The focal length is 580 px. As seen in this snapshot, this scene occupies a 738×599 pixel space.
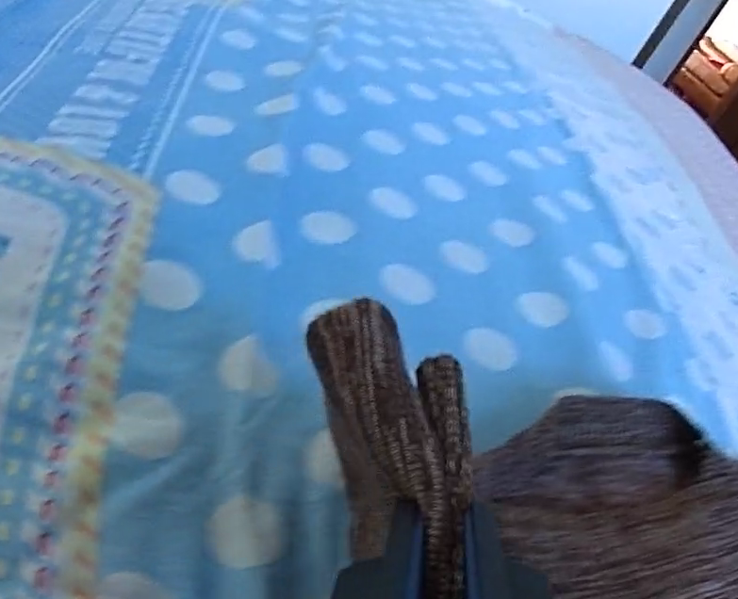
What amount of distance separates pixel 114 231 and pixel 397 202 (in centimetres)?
16.6

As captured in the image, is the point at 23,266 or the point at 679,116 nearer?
the point at 23,266

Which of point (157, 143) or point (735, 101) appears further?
point (735, 101)

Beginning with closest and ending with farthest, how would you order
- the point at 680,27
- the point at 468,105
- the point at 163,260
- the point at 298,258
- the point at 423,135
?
the point at 163,260 < the point at 298,258 < the point at 423,135 < the point at 468,105 < the point at 680,27

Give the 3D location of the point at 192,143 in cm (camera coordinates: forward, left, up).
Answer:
(31.4, 10.2, 9.0)

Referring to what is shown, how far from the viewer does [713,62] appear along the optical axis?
3.351 m

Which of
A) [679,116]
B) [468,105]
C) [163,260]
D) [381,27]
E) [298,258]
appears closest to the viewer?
[163,260]

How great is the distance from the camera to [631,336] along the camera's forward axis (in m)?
0.337

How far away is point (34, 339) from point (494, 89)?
0.507m

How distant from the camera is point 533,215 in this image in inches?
15.65

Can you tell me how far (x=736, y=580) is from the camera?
0.703 ft

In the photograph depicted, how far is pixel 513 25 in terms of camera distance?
868 millimetres

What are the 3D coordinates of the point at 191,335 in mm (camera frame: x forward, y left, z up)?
(224, 71, -13)

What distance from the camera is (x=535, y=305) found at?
0.321 meters

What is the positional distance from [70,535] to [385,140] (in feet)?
1.046

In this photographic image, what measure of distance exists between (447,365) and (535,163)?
1.244 feet

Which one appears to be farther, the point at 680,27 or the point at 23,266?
the point at 680,27

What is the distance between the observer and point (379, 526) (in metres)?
0.110

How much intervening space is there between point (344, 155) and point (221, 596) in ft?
0.894

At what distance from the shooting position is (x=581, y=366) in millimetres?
297

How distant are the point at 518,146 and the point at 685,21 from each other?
3.443 m

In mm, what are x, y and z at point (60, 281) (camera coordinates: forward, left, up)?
(217, 128, 11)

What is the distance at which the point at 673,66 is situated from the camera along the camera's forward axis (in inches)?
125.35
